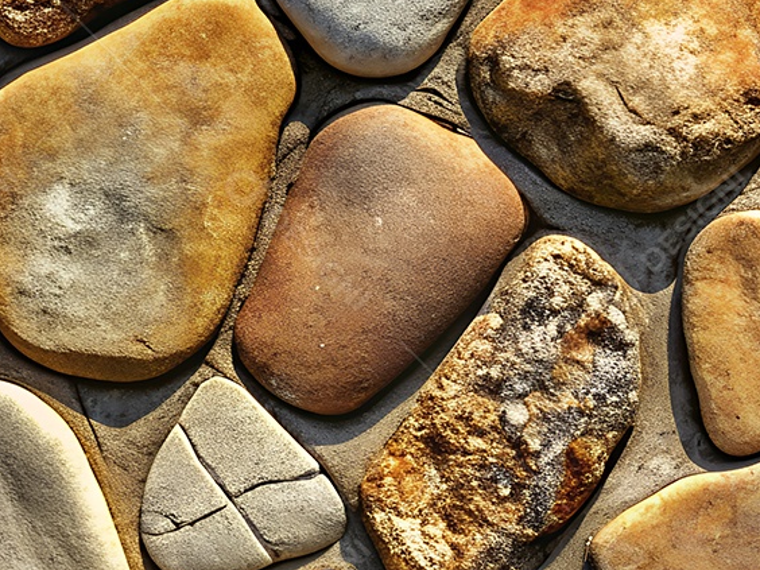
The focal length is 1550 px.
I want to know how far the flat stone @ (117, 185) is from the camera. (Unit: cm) About 82.0 cm.
